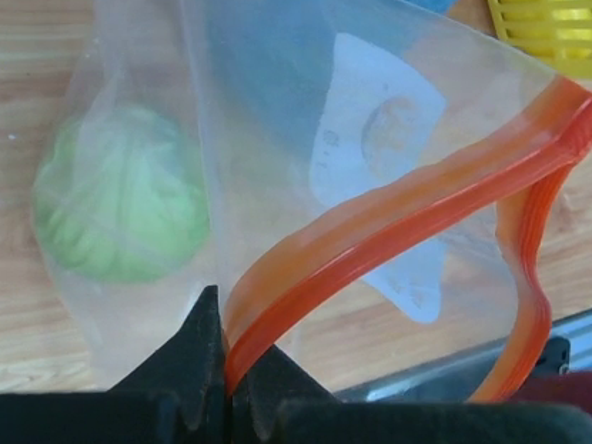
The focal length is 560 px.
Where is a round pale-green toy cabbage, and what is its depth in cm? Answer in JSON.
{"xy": [121, 204], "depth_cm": 34.5}
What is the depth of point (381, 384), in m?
0.494
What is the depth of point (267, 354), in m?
0.099
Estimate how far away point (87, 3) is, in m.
0.331
